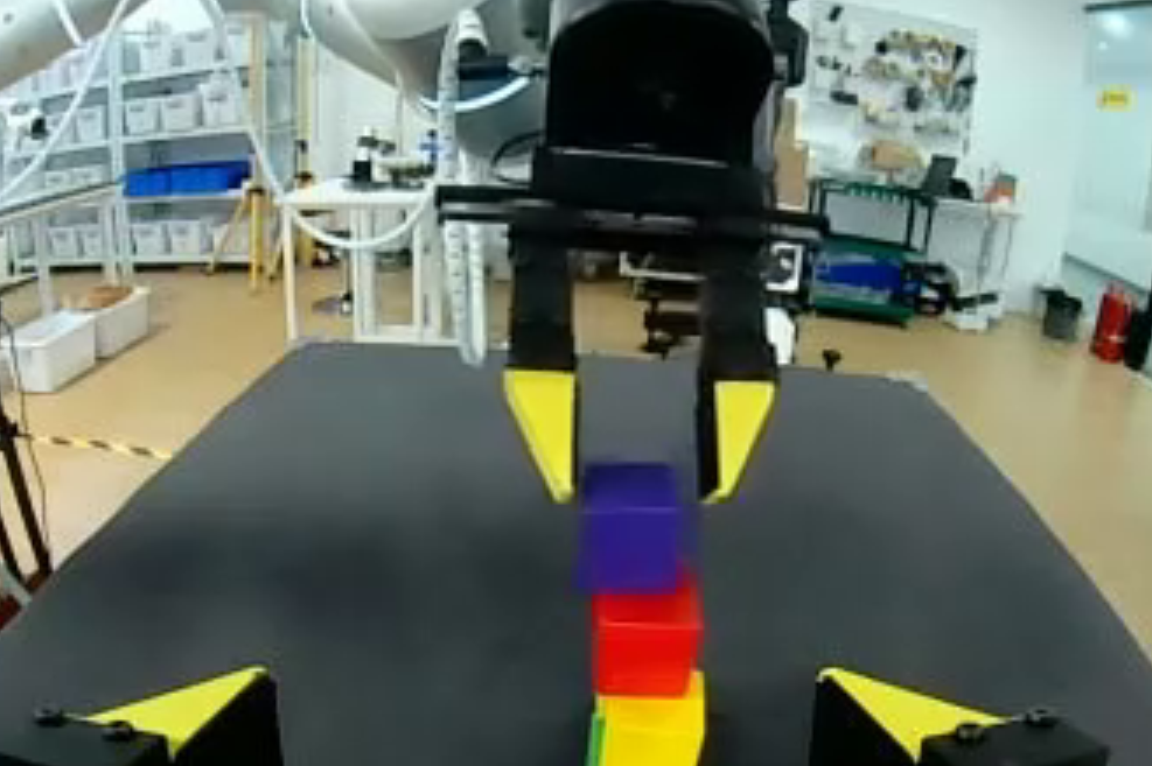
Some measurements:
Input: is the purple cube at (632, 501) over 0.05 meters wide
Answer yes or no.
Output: No.
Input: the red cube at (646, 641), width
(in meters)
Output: 0.032 meters.
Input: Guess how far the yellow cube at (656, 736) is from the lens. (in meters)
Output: 0.208 meters.
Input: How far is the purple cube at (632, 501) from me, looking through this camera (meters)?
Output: 0.210 meters.
